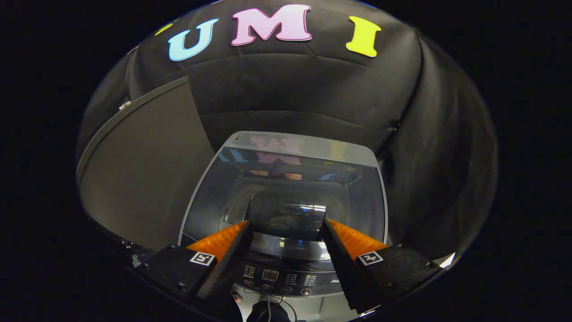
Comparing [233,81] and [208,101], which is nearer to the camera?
[233,81]

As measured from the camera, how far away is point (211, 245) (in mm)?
86

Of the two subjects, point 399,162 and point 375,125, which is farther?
point 375,125

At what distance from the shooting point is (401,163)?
2.020 feet

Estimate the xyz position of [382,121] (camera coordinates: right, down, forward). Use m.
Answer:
(0.542, -0.282, 0.679)

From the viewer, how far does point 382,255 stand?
0.197 feet

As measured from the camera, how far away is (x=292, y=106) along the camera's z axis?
66.1cm

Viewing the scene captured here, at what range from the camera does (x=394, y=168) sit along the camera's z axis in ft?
2.195

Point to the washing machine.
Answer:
(286,197)

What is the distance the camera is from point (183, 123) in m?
0.213

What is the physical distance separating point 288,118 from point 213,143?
0.523m

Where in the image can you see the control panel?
(276, 279)

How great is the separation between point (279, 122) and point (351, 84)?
0.437m

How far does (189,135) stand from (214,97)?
1.726 feet

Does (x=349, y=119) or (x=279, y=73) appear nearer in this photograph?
(x=279, y=73)

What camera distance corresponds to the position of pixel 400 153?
632 millimetres

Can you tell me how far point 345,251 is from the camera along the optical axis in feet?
0.273

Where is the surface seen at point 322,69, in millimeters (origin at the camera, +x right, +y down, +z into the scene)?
(144, -484, 495)

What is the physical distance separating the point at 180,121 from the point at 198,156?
10.3 centimetres
